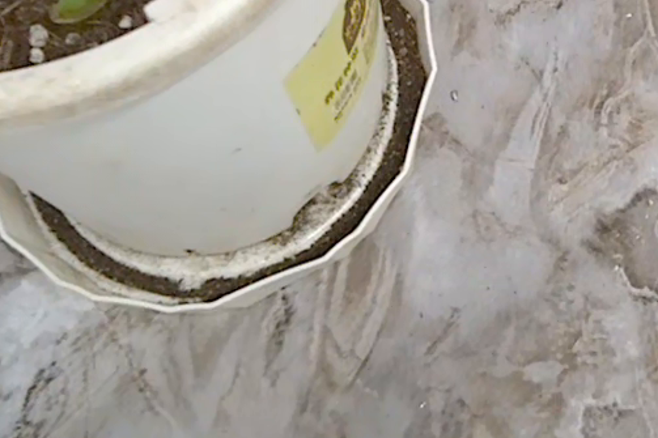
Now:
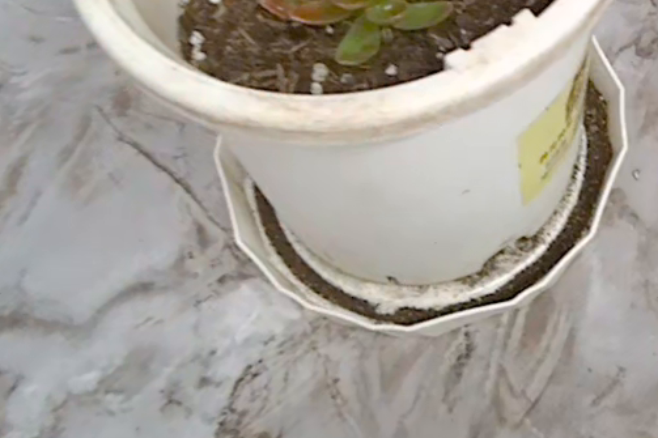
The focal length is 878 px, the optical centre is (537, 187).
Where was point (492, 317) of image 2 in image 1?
[310, 275]
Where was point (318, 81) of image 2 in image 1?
[37, 46]
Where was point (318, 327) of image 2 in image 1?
[115, 316]
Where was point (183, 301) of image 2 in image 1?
out of view
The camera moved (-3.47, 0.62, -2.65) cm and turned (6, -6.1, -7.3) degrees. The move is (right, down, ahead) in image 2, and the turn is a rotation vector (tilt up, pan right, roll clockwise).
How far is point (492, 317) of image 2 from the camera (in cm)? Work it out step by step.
Same point in image 1: (310, 275)
Lens distortion: small, but non-square pixels can throw off triangulation
Estimated depth: about 33.6 cm
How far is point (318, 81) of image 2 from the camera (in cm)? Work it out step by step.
Same point in image 1: (37, 46)
Lens distortion: small, but non-square pixels can throw off triangulation
Estimated depth: about 27.4 cm
